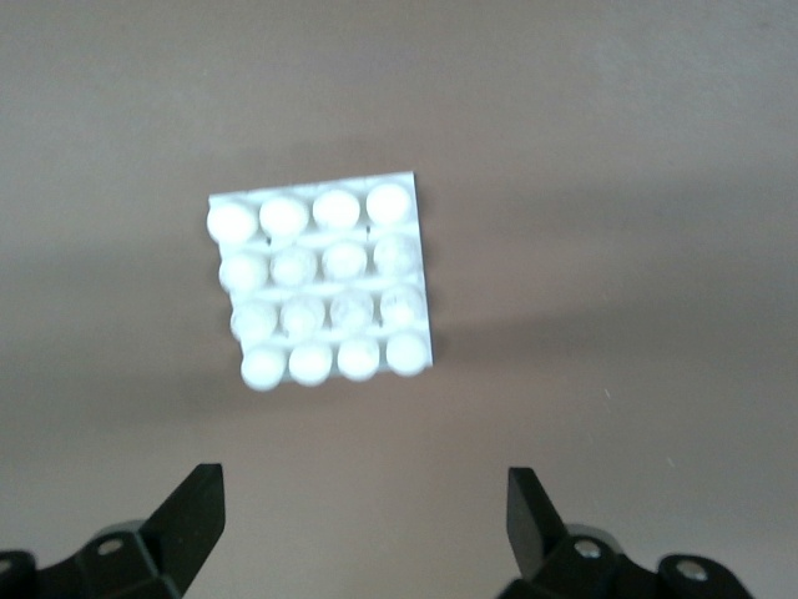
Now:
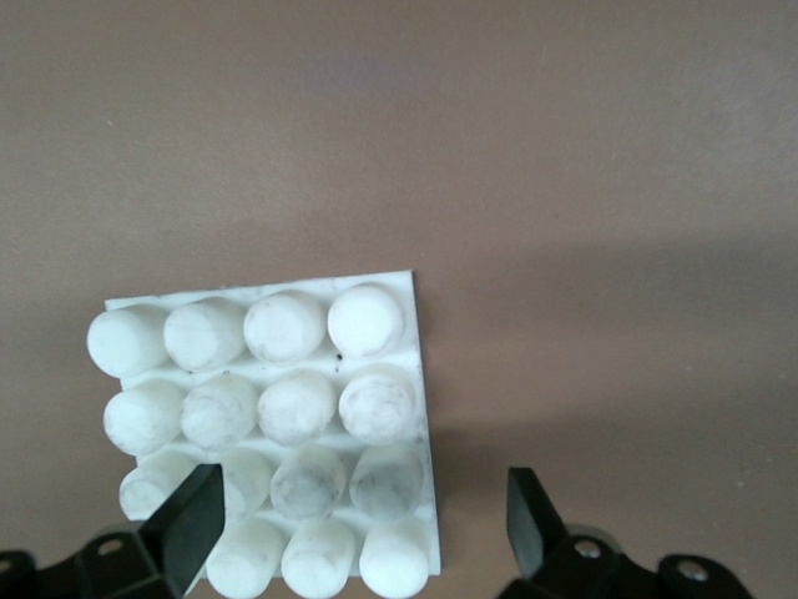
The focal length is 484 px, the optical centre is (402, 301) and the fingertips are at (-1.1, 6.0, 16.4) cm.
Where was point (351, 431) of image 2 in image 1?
[381, 271]
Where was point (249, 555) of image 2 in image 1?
[319, 352]
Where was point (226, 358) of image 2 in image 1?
[299, 231]
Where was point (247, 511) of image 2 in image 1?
[315, 328]
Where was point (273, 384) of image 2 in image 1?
[331, 246]
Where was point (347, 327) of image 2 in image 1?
[377, 208]
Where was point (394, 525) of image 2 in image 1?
[406, 328]
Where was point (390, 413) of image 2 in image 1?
[405, 259]
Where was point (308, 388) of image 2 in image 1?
[353, 248]
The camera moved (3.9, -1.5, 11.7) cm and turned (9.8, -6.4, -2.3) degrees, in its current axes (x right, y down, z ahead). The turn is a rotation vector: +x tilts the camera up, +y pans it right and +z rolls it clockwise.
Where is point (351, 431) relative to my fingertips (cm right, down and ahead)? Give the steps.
Match in image 1: (381, 271)
Lens distortion: small
Corrected for the turn = (381, 271) rotated by (-9.8, 6.4, 2.3) degrees = (435, 354)
Shift in x = 435 - 351 = 84 px
Pixels from centre = 435 - 402 = 33 px
Depth = (focal length * move right - pixels from centre * move ahead) / shift = (484 * 3.9 - 33 * 11.7) / 84 = (1887.6 - 386.1) / 84 = 1501.5 / 84 = 17.9 cm
Right of the camera = (x - centre x) * depth / focal length = (351 - 402) * 17.9 / 484 = -1.9 cm
Down from the camera = (y - centre y) * depth / focal length = (431 - 301) * 17.9 / 484 = 4.8 cm
From the fingertips = (right, down, depth) - fingertips = (-1.9, 4.8, 17.9) - (-1.1, 6.0, 16.4) = (-0.8, -1.2, 1.5) cm
Between the fingers? no
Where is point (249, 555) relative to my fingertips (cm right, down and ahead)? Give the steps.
Match in image 1: (319, 352)
Lens distortion: small
Corrected for the turn = (319, 352) rotated by (-9.8, 6.4, 2.3) degrees = (368, 434)
Shift in y = 434 - 555 = -121 px
Pixels from centre = 434 - 301 = 133 px
Depth = (focal length * move down - pixels from centre * move ahead) / shift = (484 * (-1.5) - 133 * 11.7) / (-121) = (-726 - 1556.1) / (-121) = -2282.1 / (-121) = 18.9 cm
Right of the camera = (x - centre x) * depth / focal length = (249 - 402) * 18.9 / 484 = -6.0 cm
Down from the camera = (y - centre y) * depth / focal length = (555 - 301) * 18.9 / 484 = 9.9 cm
From the fingertips = (right, down, depth) - fingertips = (-6.0, 9.9, 18.9) - (-1.1, 6.0, 16.4) = (-4.9, 3.9, 2.5) cm
Between the fingers? no
